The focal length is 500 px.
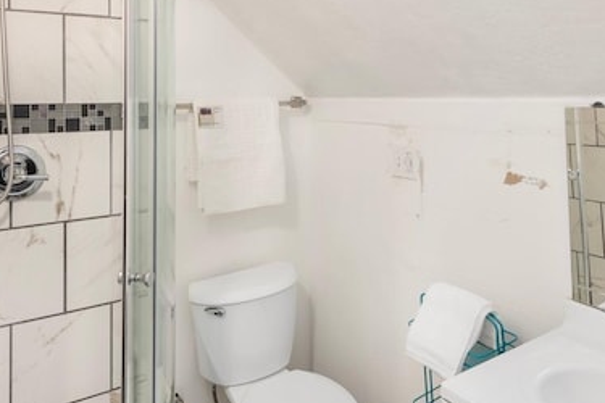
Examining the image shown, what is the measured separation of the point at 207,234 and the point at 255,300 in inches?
13.5

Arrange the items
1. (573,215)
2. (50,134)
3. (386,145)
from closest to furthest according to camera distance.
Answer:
(573,215), (50,134), (386,145)

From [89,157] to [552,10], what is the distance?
1.34 meters

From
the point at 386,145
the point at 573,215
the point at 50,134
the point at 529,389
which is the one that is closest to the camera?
the point at 529,389

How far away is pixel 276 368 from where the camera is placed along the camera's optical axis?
1874mm

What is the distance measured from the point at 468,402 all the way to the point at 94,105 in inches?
52.7

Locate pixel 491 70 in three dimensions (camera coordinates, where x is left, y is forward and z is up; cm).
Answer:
(-51, 134, 36)

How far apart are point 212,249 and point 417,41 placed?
42.8 inches

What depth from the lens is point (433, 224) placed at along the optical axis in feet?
5.44

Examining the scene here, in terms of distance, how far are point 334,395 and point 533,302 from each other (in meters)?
0.70

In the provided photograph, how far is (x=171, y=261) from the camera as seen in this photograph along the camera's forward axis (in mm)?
1393

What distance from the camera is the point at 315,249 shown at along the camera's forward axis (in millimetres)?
2214

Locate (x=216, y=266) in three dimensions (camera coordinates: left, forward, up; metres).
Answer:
(0.34, 1.97, -0.26)

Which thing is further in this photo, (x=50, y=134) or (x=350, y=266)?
(x=350, y=266)

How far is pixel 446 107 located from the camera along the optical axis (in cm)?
157

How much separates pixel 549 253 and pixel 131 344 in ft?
3.64

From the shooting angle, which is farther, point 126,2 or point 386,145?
point 386,145

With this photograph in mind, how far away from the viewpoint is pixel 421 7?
1.28 m

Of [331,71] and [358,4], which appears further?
[331,71]

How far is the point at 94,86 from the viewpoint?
1550 mm

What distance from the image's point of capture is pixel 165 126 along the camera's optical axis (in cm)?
127

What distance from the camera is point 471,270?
1.54 meters

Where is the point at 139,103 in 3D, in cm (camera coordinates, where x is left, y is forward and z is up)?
(37, 114, 22)
